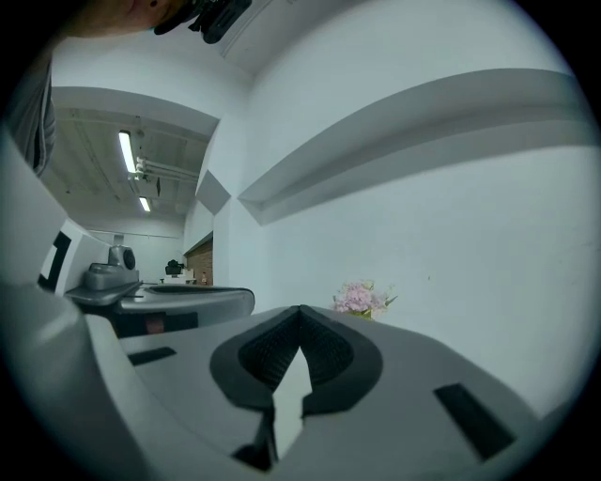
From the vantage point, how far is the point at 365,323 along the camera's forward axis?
0.074 meters

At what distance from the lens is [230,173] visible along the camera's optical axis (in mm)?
720

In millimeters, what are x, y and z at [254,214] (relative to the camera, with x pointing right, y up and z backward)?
(-267, 143, -786)

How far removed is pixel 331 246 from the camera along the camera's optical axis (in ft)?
1.626

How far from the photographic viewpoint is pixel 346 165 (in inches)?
18.41

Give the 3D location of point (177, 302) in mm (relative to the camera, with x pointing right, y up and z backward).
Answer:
(-76, -38, -67)

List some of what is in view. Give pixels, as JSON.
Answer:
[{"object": "flowers", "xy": [362, 298]}]

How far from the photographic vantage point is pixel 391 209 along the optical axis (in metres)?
0.365

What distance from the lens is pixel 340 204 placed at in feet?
1.580

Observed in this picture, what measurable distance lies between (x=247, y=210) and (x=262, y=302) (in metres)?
0.521

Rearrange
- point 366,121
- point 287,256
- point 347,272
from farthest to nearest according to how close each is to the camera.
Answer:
point 287,256 > point 347,272 > point 366,121

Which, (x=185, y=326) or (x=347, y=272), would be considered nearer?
(x=185, y=326)

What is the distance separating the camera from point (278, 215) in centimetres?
70.9

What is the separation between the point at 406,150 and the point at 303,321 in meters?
0.510

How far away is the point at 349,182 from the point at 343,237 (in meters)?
0.192

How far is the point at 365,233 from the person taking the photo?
41.3 centimetres

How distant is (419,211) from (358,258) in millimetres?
222

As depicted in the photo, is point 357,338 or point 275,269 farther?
point 275,269
